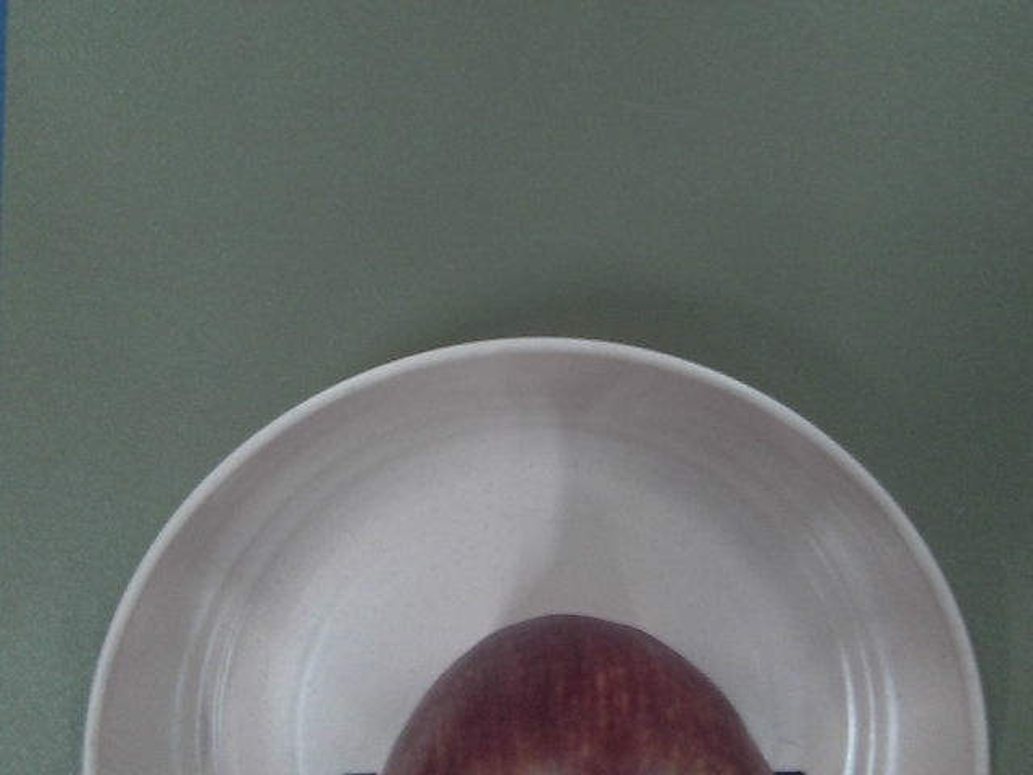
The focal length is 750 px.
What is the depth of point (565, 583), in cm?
18.7
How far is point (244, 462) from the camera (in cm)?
16.1
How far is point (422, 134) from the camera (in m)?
0.186
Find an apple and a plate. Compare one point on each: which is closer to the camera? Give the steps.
Apple: pixel (573, 703), depth ≈ 13.8 cm
Plate: pixel (549, 485), depth ≈ 18.5 cm
Comparison: 13.8 < 18.5
Closer to the camera: apple
